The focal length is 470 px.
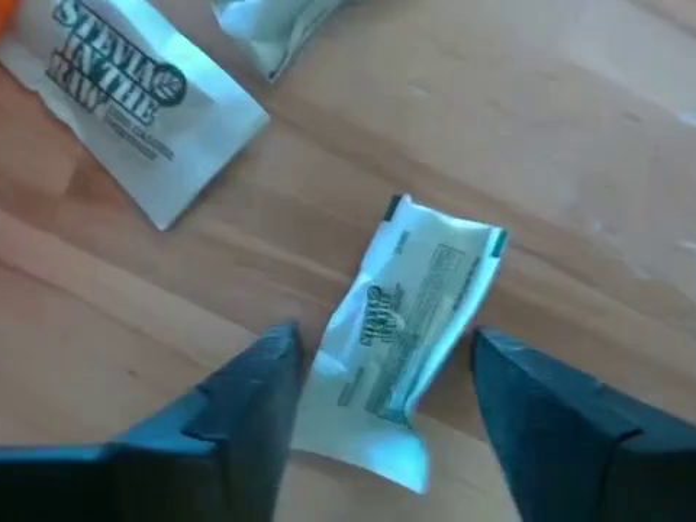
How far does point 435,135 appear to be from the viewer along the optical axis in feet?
0.336

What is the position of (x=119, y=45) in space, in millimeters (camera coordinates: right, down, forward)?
(-48, -45, 98)

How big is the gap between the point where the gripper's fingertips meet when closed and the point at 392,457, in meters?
0.025

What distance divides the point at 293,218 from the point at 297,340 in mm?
26

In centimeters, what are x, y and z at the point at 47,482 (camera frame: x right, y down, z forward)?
(-2.3, 1.7, 3.5)

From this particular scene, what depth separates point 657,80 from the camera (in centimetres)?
10.4

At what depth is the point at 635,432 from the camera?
2.37 inches

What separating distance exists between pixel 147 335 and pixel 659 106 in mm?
124

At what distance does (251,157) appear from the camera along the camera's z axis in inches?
3.98

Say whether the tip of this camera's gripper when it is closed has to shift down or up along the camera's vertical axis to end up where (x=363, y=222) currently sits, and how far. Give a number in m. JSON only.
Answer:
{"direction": "up", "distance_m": 0.027}

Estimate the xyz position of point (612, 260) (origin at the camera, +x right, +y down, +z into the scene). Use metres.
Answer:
(0.060, 0.000, 0.106)

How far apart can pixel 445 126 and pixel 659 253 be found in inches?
2.23

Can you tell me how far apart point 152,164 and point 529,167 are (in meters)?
0.082

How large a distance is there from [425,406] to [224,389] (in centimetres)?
5.1

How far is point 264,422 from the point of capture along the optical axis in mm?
76

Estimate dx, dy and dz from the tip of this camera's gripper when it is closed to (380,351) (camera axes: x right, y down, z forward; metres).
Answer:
(-0.003, 0.001, -0.006)

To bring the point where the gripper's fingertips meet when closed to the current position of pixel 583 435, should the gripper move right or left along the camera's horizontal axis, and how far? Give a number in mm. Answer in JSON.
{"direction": "right", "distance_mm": 22}

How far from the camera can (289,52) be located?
10.0cm

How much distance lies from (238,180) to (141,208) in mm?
22

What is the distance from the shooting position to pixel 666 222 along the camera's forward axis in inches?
4.18

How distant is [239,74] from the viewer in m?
0.100

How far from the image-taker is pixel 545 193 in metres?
0.105
